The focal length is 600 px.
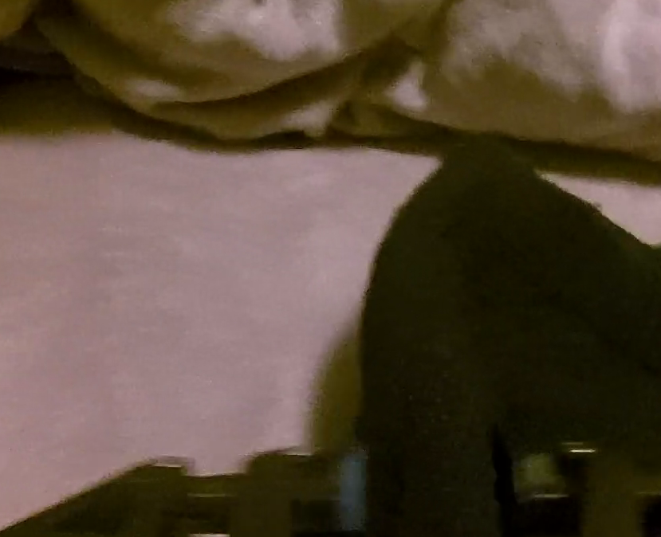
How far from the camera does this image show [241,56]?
0.268 meters

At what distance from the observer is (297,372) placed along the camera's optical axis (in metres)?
0.205

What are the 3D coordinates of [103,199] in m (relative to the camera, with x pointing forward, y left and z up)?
(0.264, 0.108, 0.032)

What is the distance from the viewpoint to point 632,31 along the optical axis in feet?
0.855

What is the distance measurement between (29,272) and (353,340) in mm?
140

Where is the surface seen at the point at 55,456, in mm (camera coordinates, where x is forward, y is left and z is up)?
(174, 92, -60)

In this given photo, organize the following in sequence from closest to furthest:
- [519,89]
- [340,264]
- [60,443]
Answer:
[60,443] → [340,264] → [519,89]

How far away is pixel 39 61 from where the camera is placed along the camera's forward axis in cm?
32.5

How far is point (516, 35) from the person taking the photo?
0.261m

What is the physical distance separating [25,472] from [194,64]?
0.198m

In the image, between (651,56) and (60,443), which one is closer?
(60,443)

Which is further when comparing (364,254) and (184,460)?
(364,254)

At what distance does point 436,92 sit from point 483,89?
0.024 meters

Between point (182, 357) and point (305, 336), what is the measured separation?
46 millimetres

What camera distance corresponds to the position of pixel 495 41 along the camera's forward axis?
26.5 centimetres

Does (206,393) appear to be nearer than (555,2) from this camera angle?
Yes

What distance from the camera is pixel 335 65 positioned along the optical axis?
0.949ft

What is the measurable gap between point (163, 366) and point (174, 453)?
35 millimetres

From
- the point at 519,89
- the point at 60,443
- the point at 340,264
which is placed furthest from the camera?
the point at 519,89

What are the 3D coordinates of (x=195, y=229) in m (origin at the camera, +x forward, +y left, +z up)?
(0.254, 0.059, 0.017)

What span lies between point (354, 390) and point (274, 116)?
15.7cm

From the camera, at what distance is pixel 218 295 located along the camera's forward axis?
22.8cm

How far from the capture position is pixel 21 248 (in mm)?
239
